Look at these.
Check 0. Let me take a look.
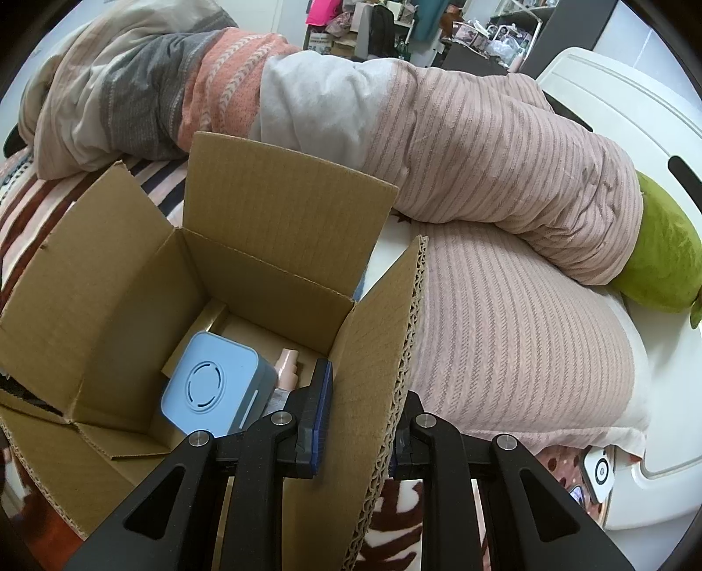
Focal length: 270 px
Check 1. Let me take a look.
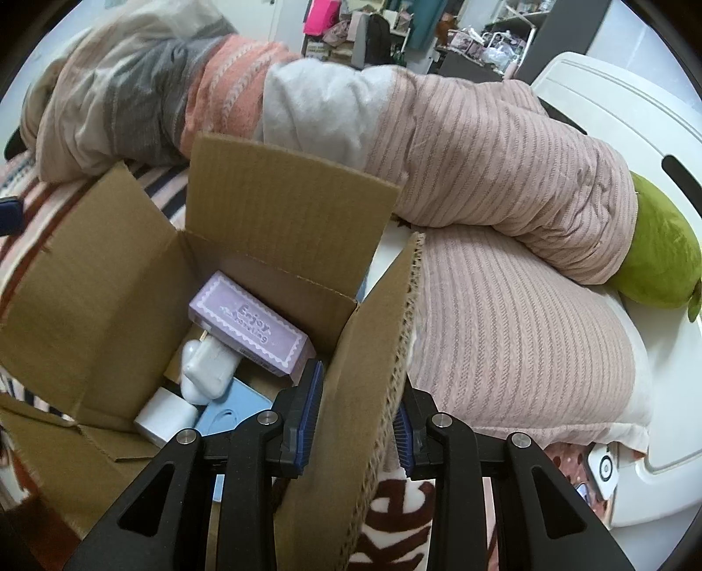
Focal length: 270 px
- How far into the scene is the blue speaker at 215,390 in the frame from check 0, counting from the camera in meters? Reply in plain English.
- 0.170 m, roughly.
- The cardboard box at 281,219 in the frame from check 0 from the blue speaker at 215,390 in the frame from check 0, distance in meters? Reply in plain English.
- I'd say 0.128 m.
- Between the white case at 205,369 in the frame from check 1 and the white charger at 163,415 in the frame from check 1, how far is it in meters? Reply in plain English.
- 0.058 m or so.
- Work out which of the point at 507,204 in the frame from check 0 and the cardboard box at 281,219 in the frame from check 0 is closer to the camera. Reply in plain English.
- The cardboard box at 281,219 in the frame from check 0 is closer.
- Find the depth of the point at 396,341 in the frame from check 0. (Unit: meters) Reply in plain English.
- Depth: 0.085 m.
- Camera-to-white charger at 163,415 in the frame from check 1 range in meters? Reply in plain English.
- Approximately 0.158 m.
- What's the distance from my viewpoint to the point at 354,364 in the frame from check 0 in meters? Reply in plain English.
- Depth: 0.114 m.
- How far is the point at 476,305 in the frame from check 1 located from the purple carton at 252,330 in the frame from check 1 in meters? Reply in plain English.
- Close to 0.193 m.
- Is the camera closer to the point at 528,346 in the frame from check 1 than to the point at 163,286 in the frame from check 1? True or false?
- False
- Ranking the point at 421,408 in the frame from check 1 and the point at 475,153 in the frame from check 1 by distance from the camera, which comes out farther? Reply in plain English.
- The point at 475,153 in the frame from check 1 is the farther one.
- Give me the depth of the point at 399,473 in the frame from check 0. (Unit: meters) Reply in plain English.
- It's 0.064 m away.
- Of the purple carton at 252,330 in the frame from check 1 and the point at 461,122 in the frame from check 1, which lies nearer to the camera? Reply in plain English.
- I'd say the purple carton at 252,330 in the frame from check 1.
